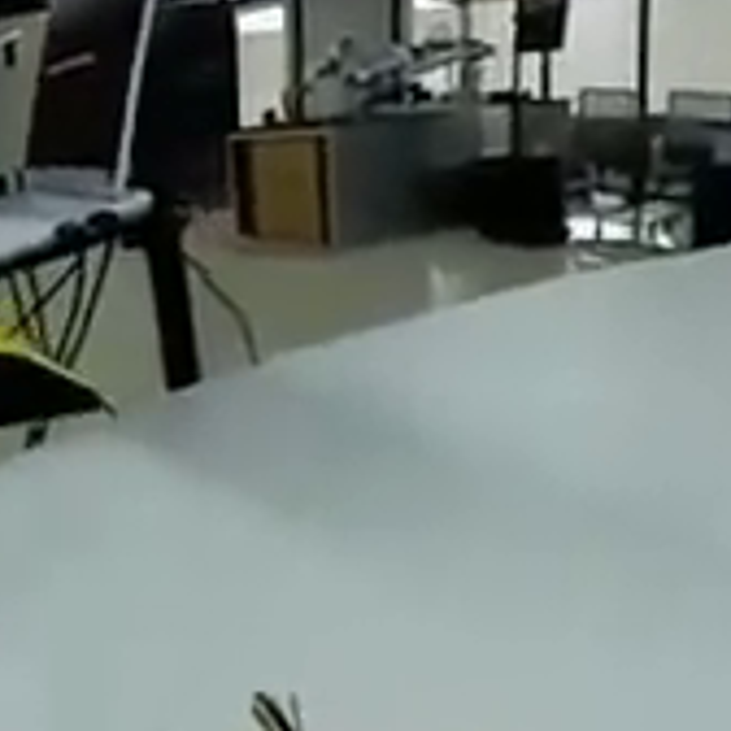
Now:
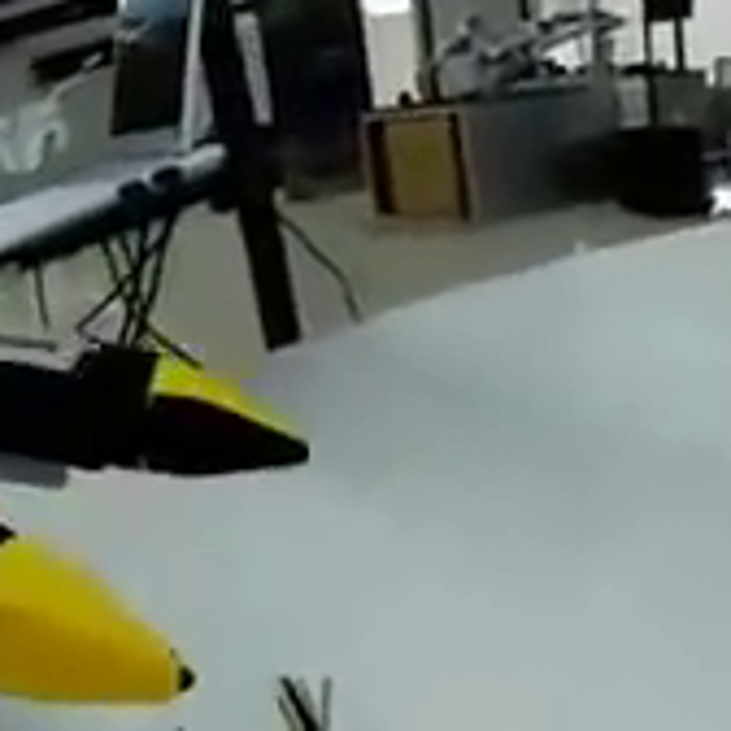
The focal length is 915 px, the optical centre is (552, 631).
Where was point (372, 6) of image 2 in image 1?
[245, 22]
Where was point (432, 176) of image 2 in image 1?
[296, 198]
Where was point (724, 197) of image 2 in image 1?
[580, 227]
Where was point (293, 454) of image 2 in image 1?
moved
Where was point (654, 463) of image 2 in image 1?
[553, 505]
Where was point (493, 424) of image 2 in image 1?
[405, 465]
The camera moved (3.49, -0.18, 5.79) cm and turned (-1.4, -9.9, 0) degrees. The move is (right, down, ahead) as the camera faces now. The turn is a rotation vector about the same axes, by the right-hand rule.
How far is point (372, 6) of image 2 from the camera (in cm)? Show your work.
Match in image 1: (245, 22)
Lens distortion: too large to triangulate
Depth ≈ 520.9 cm
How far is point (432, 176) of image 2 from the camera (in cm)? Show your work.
Match in image 1: (296, 198)
Lens distortion: too large to triangulate
Depth ≈ 461.5 cm
